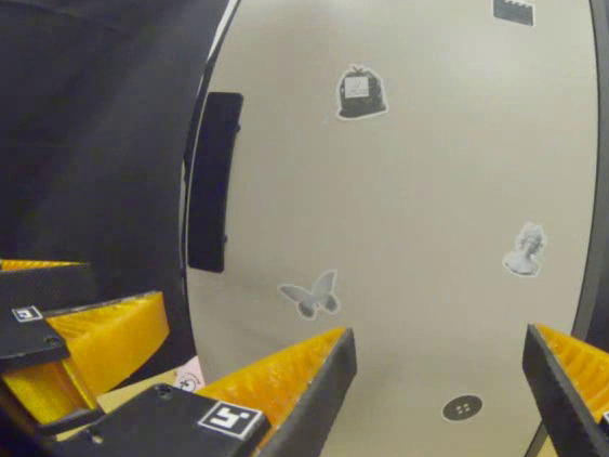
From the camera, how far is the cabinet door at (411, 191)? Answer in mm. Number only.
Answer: 221
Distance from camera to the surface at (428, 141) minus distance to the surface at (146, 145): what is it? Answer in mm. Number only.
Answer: -728
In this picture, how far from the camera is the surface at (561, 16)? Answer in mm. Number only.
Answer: 180
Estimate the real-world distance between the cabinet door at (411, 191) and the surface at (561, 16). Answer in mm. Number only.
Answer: 221
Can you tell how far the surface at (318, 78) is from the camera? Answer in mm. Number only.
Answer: 223
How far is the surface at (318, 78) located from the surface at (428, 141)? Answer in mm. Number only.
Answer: 92
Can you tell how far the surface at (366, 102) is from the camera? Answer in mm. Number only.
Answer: 220
